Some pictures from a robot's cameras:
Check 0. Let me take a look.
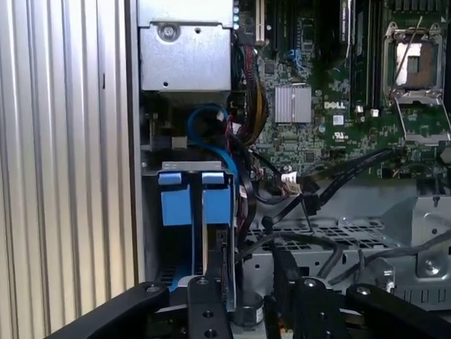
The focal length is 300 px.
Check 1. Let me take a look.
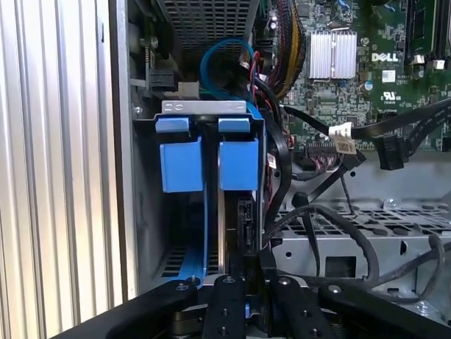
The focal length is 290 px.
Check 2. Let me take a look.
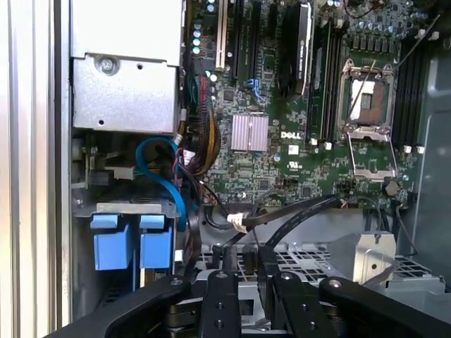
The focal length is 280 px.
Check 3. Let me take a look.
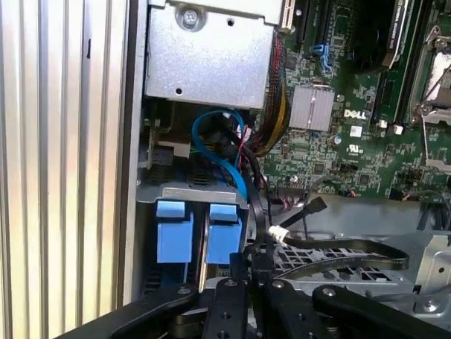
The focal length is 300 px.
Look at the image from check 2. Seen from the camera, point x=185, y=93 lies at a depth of 31.2 cm.
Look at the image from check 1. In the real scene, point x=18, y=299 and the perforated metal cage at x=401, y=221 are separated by 40.7 cm, point to point.
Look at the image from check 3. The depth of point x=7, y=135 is 29.3 cm.
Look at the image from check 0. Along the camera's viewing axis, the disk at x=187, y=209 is 22.4 cm out.
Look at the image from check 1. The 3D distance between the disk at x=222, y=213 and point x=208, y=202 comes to 2.3 cm.
